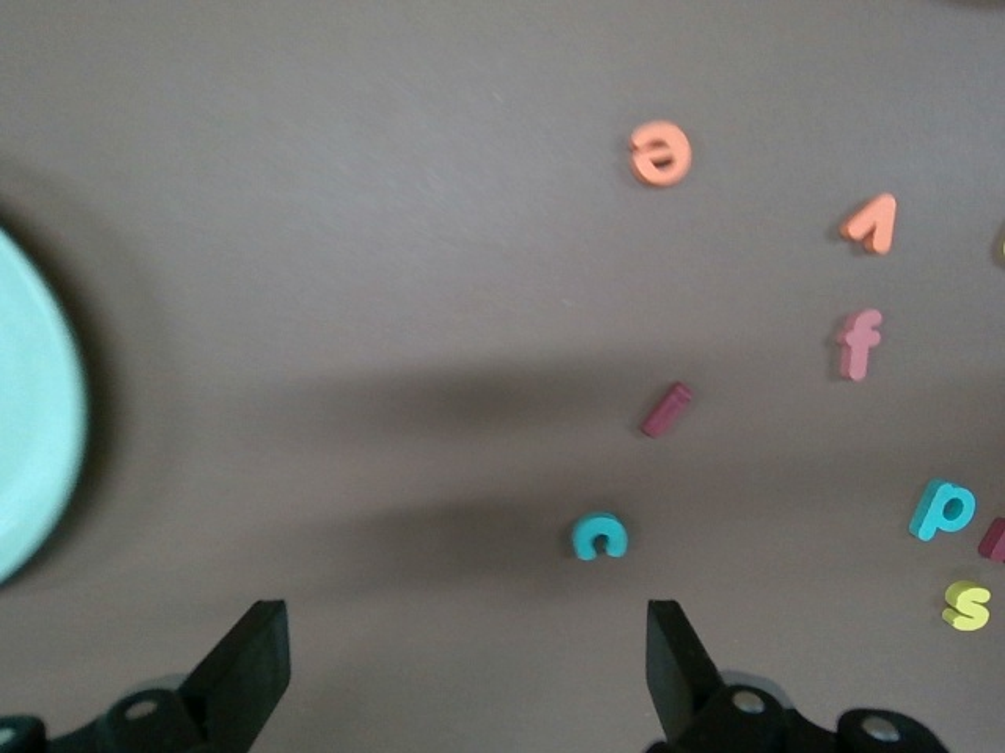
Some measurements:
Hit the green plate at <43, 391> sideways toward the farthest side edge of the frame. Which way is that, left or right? right
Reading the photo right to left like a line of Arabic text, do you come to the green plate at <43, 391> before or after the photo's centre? after
